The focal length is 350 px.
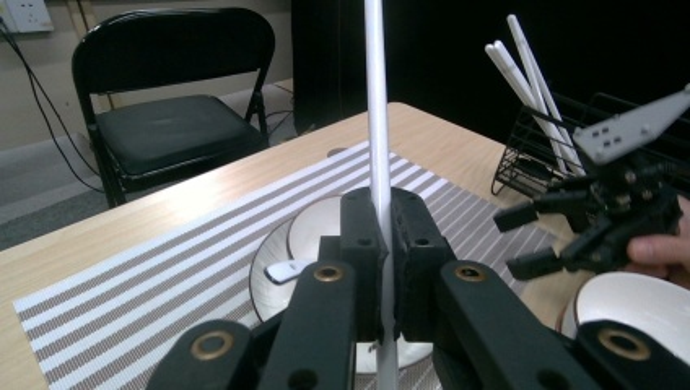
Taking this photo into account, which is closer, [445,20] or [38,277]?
[38,277]

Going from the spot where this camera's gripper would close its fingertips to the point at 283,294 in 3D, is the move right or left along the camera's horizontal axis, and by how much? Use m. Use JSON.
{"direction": "left", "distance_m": 0.064}

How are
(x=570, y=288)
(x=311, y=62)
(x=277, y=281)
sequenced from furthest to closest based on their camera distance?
(x=311, y=62) → (x=570, y=288) → (x=277, y=281)

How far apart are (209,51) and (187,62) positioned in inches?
2.12

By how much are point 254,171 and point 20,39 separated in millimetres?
1095

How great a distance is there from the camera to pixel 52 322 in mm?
277

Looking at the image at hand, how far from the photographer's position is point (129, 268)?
32.6 cm

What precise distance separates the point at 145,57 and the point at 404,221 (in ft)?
2.681

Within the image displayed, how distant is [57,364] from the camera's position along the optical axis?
0.253 metres

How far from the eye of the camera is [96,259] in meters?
0.331

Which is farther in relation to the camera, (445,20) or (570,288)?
(445,20)

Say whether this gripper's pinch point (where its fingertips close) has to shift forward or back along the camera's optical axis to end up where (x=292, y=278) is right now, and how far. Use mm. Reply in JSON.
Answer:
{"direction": "forward", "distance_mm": 115}

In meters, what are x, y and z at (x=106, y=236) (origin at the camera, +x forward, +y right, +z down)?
(0.355, -0.242, 0.042)

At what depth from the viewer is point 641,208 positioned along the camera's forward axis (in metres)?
0.270

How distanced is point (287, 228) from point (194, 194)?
0.482 feet

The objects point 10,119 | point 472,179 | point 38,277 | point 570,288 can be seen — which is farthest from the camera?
point 10,119

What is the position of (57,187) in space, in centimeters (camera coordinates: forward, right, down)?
(139.9, -115.0, -2.9)

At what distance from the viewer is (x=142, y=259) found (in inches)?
13.23

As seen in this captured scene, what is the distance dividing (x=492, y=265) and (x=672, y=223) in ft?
0.502

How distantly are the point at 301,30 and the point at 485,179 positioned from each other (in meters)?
1.127

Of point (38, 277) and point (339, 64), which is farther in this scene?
point (339, 64)

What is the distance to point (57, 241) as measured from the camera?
13.56 inches

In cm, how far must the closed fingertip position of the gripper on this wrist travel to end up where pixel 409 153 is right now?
45.3

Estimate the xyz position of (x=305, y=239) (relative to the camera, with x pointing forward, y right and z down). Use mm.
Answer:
(292, -33, 37)

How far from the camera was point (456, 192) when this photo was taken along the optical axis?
477 mm

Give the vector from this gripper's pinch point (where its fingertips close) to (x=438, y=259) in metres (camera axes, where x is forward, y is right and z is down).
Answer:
(-0.037, 0.011, 0.006)

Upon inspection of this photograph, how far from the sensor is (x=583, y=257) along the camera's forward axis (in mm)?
275
